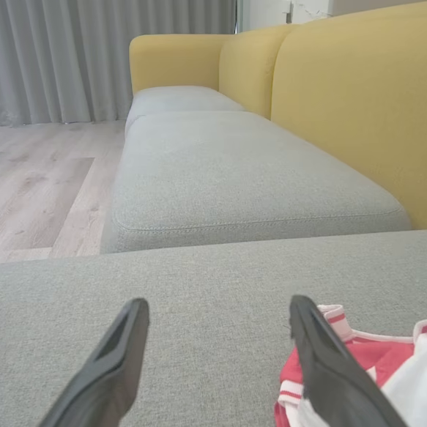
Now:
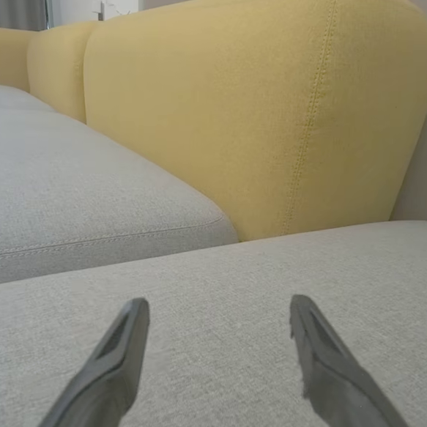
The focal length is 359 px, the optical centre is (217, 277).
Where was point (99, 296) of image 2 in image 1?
[318, 253]
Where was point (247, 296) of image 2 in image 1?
[424, 265]
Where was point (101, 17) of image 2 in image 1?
[289, 18]
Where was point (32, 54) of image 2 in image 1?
[224, 57]
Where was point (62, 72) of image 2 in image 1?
[254, 74]
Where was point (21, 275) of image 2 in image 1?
[246, 240]
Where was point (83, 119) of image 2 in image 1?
[269, 116]
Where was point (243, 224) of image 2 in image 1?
[418, 216]
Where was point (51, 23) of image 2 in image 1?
[240, 24]
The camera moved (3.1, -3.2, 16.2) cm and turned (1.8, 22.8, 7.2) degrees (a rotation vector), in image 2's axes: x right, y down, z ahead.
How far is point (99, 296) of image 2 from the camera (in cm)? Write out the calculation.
In image 1: (318, 253)
Lens distortion: small
Without the rotation = (318, 253) rotated by (-1.8, -22.8, -7.2) degrees = (170, 262)
Shift in x = 170 − 99 = 71 px
Pixels from centre = 170 − 217 = -47 px
Depth = (focal length × move right − pixels from centre × move ahead) / shift = (359 × 3.1 − (-47) × 16.2) / 71 = (1112.9 − (-761.4)) / 71 = 1874.3 / 71 = 26.4 cm
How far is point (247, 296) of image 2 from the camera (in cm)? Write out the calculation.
In image 1: (424, 265)
Lens distortion: small
Without the rotation = (424, 265) rotated by (-1.8, -22.8, -7.2) degrees = (260, 263)
Shift in y = 263 − 296 = -33 px
Pixels from centre = 263 − 277 = -14 px
Depth = (focal length × move down − pixels from centre × move ahead) / shift = (359 × (-3.2) − (-14) × 16.2) / (-33) = (-1148.8 − (-226.8)) / (-33) = -922 / (-33) = 27.9 cm
